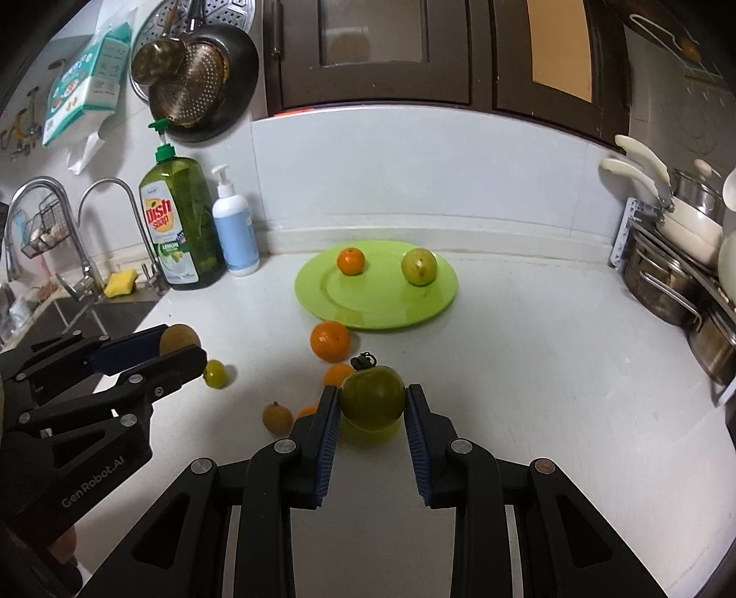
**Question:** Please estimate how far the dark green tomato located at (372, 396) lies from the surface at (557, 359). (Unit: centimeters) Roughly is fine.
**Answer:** Estimated: 27 centimeters.

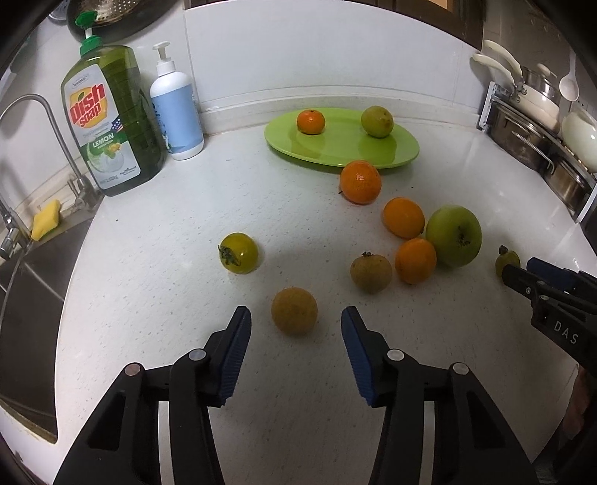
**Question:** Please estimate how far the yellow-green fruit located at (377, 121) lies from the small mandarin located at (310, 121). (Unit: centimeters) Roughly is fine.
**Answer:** Estimated: 10 centimeters.

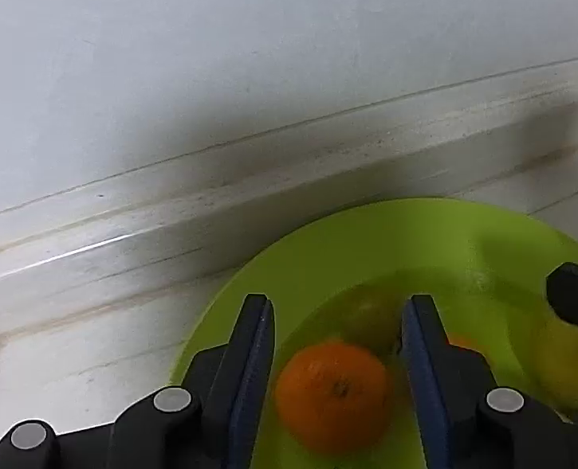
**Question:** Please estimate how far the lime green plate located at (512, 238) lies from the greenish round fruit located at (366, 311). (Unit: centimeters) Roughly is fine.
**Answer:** Estimated: 8 centimeters.

